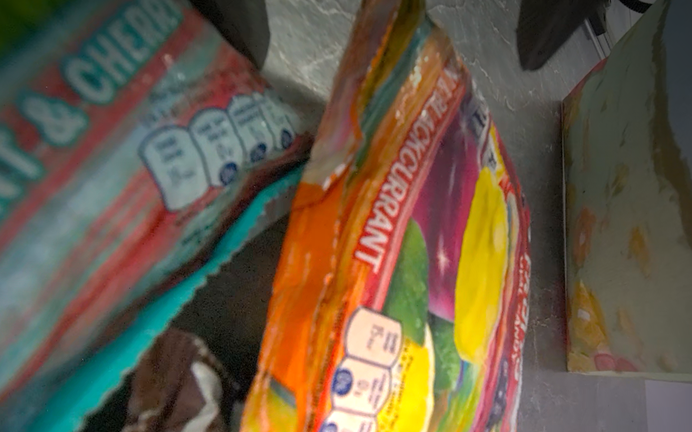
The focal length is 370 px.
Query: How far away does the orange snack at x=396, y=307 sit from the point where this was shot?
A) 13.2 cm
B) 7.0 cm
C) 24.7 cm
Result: B
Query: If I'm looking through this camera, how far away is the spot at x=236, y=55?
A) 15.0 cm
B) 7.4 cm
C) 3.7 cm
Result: B
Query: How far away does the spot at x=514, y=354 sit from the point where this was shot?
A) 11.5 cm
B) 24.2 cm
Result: A
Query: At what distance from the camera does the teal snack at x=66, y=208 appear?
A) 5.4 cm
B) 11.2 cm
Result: A
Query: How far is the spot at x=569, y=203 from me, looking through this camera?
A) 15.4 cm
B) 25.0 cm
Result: B
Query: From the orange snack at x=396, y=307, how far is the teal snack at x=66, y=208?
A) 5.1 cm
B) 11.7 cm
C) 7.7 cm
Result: A
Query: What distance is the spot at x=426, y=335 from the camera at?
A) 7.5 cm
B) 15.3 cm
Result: A
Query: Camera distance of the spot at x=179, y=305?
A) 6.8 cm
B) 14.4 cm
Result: A
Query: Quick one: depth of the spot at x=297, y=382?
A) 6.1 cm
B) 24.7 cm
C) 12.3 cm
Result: A
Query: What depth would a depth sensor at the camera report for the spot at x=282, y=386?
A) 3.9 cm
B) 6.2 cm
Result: B
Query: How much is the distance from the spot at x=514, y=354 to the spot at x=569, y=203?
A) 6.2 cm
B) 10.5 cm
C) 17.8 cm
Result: C
